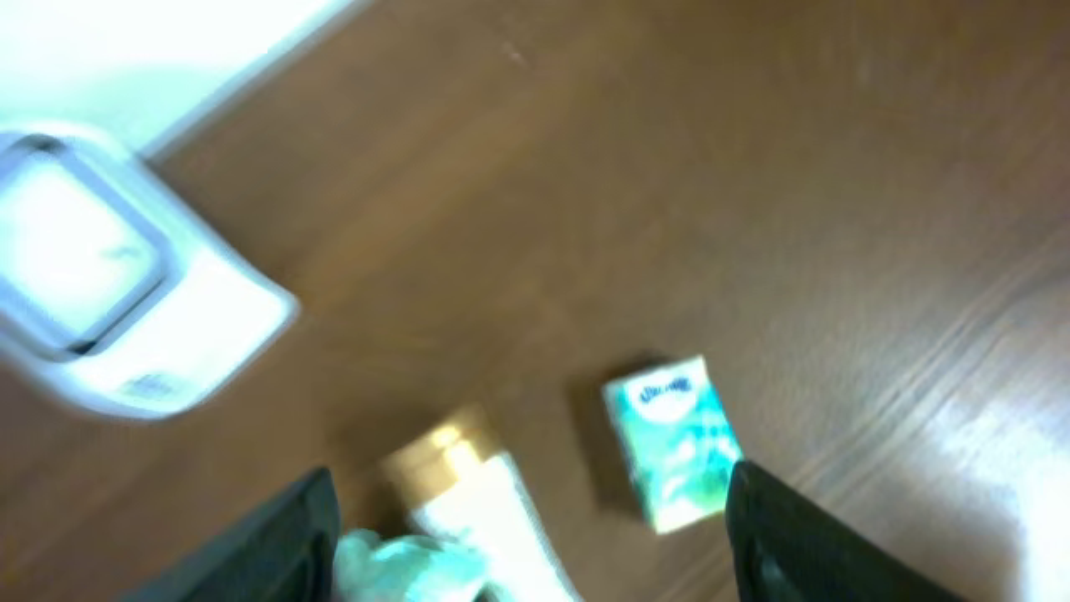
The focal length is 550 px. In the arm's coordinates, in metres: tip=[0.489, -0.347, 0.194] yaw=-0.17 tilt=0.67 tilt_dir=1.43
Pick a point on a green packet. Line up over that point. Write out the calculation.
Green packet: at (666, 412)
Going straight down, the gripper lands at: (538, 442)
Offset right in the picture ≈ 0.062 m
Offset up in the picture ≈ 0.017 m
Picture right, in the arm's axes = (cos(yaw), sin(yaw)) = (cos(-0.17), sin(-0.17)) = (0.986, -0.169)
Picture up, in the arm's axes = (-sin(yaw), cos(yaw)) = (0.169, 0.986)
Move = offset right × picture right + offset up × picture up = 0.062 × (0.986, -0.169) + 0.017 × (0.169, 0.986) = (0.064, 0.006) m
Target = tip + move = (0.489, -0.347) + (0.064, 0.006) = (0.553, -0.341) m
Distance to move = √(0.064² + 0.006²) = 0.064 m
Lined up before the move (within 0.02 m)? 0.064 ≥ 0.02, so no
